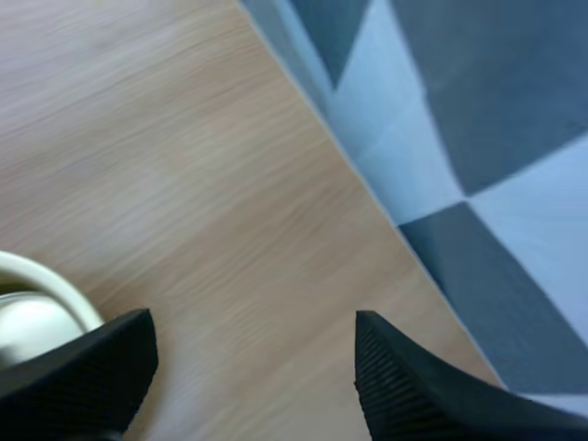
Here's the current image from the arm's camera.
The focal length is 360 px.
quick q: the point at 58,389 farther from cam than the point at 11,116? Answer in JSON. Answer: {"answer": false}
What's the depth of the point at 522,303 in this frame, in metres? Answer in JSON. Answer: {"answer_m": 0.232}
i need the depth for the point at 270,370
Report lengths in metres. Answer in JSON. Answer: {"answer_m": 0.241}
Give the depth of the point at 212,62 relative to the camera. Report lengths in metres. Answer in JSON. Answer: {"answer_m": 0.259}
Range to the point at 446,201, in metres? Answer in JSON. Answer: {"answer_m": 0.239}
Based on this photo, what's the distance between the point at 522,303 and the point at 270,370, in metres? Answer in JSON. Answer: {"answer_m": 0.171}
